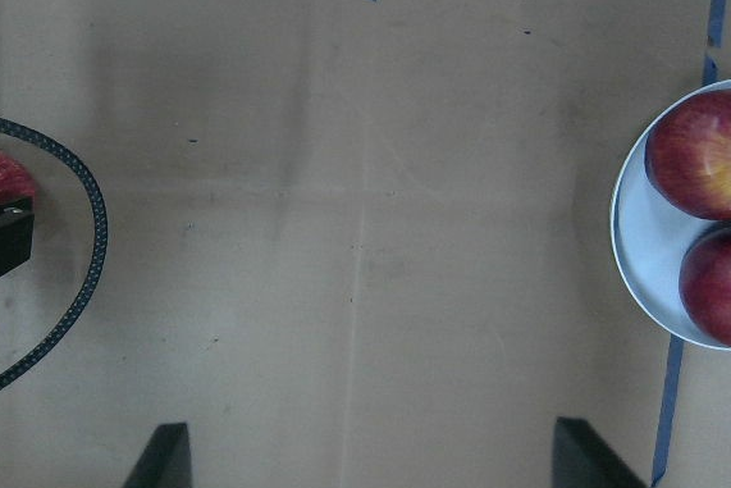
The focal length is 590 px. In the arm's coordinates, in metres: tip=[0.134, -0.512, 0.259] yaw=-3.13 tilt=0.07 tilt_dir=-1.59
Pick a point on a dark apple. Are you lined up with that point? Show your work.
Dark apple: pixel (689, 140)
Spot straight below the gripper: (344, 293)
Offset right in the picture ≈ 0.198 m
Offset up in the picture ≈ 0.095 m
Picture right, in the arm's axes = (cos(yaw), sin(yaw)) = (cos(-3.13), sin(-3.13)) = (-1.000, -0.012)
Picture up, in the arm's axes = (-sin(yaw), cos(yaw)) = (0.012, -1.000)
Move = offset right × picture right + offset up × picture up = 0.198 × (-1.000, -0.012) + 0.095 × (0.012, -1.000) = (-0.197, -0.097) m
New position = tip + move = (0.134, -0.512) + (-0.197, -0.097) = (-0.063, -0.609) m
Length of the move = √((-0.197)² + (-0.097)²) = 0.220 m
Lined up (within 0.02 m)? 0.220 ≥ 0.02, so no
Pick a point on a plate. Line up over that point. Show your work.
Plate: pixel (652, 233)
Spot straight below the gripper: (344, 293)
Offset right in the picture ≈ 0.207 m
Offset up in the picture ≈ 0.038 m
Picture right, in the arm's axes = (cos(yaw), sin(yaw)) = (cos(-3.13), sin(-3.13)) = (-1.000, -0.012)
Picture up, in the arm's axes = (-sin(yaw), cos(yaw)) = (0.012, -1.000)
Move = offset right × picture right + offset up × picture up = 0.207 × (-1.000, -0.012) + 0.038 × (0.012, -1.000) = (-0.207, -0.040) m
New position = tip + move = (0.134, -0.512) + (-0.207, -0.040) = (-0.073, -0.552) m
Length of the move = √((-0.207)² + (-0.040)²) = 0.211 m
Lined up before the move (within 0.02 m)? 0.211 ≥ 0.02, so no
